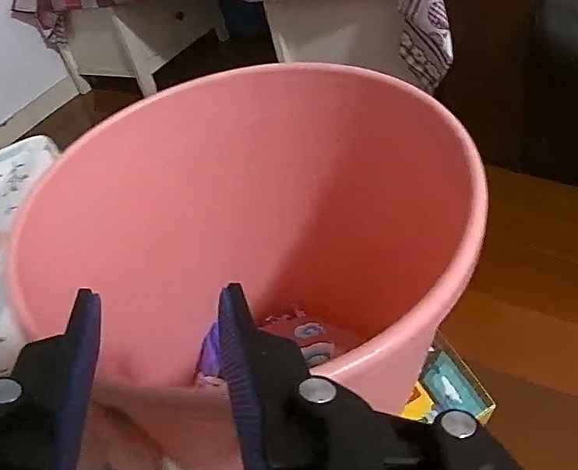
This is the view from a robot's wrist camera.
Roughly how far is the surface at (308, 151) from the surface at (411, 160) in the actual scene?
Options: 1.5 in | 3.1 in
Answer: 3.1 in
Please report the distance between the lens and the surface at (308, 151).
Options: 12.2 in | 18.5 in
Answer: 12.2 in
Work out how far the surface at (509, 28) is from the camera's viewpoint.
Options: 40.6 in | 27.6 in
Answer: 27.6 in
